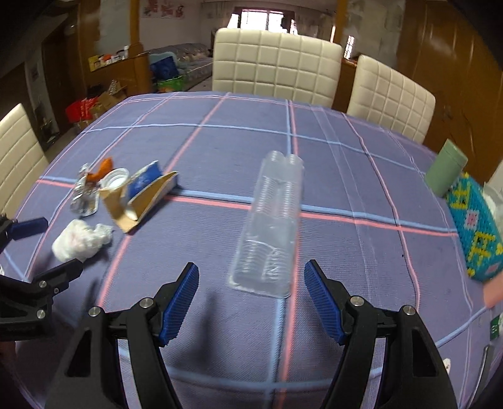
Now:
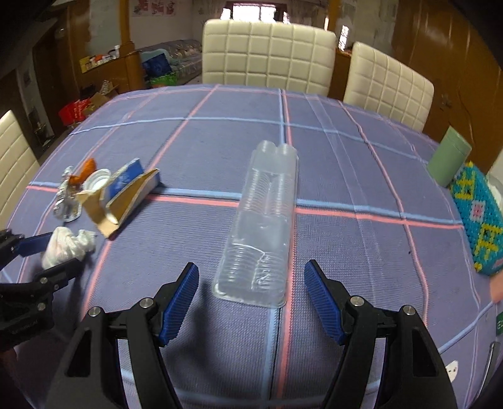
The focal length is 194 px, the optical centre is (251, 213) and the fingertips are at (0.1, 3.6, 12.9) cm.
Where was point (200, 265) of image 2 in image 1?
[214, 260]
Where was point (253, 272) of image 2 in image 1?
[264, 265]
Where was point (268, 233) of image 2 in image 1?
[277, 232]
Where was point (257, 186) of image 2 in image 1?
[267, 192]
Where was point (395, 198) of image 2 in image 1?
[391, 206]
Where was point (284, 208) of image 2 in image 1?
[291, 211]
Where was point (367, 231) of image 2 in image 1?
[364, 235]
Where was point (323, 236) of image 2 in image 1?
[324, 237]
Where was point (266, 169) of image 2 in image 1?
[275, 176]
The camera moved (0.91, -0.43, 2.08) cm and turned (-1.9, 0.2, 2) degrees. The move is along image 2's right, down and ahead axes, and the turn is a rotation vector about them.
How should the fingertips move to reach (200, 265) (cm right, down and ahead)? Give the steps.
Same point in image 1: (214, 260)
Lens distortion: too large to triangulate
Estimated depth ≈ 14.0 cm
Right of the camera ≈ -3.9 cm
Down from the camera ≈ 3.9 cm
Offset = (right, down, depth) − fingertips = (-3.9, 3.9, 14.0) − (0.1, 3.6, 12.9) = (-4.0, 0.3, 1.1) cm
Between the fingers? maybe
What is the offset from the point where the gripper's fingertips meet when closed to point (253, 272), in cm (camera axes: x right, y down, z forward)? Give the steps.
Same point in image 1: (264, 265)
Lens distortion: small
Corrected for the turn = (264, 265) rotated by (1.9, -0.2, -2) degrees = (265, 258)
Disparity in y = 258 − 272 = -14 px
Pixels from centre = 258 − 213 = 45 px
Depth = (focal length × move down − pixels from centre × move ahead) ÷ disparity = (194 × (-0.43) − 45 × 2.08) ÷ (-14) = (-83.42 − 93.6) ÷ (-14) = -177.02 ÷ (-14) = 12.6 cm
Right of the camera ≈ 0.1 cm
Down from the camera ≈ 4.0 cm
Offset = (right, down, depth) − fingertips = (0.1, 4.0, 12.6) − (0.1, 3.6, 12.9) = (0.0, 0.4, -0.3) cm
Between the fingers? yes
